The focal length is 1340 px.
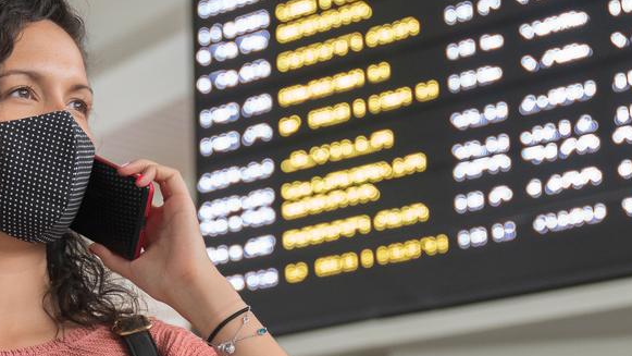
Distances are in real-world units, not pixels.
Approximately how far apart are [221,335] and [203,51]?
2.90 metres

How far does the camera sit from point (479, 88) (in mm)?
3881

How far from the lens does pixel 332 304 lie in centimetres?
400

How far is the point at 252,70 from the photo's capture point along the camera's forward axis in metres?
4.43

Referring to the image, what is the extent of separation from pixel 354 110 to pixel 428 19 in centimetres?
36

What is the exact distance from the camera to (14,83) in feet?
6.04

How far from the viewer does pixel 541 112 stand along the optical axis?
374cm

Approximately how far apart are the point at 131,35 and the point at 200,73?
2.28 metres

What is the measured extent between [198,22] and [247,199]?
29.1 inches

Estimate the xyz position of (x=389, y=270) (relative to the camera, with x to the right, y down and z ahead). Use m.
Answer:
(0.22, 0.27, 3.91)

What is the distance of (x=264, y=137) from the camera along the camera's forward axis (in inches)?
169

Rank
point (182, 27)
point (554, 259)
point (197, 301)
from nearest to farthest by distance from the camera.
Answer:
1. point (197, 301)
2. point (554, 259)
3. point (182, 27)

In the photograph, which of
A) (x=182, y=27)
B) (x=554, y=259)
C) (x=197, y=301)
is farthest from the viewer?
(x=182, y=27)

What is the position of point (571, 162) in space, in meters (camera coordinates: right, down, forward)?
(0.69, -0.04, 3.64)

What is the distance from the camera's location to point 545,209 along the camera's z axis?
365 cm

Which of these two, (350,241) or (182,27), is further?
(182,27)

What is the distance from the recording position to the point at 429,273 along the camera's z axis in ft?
12.6

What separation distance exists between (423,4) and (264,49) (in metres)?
0.61

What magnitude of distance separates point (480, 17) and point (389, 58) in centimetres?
33

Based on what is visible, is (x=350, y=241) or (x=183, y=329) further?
(x=350, y=241)

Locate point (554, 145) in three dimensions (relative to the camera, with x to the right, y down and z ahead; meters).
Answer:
(0.65, -0.09, 3.68)

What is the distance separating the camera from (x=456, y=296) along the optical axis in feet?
12.4

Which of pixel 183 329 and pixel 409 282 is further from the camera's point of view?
pixel 409 282
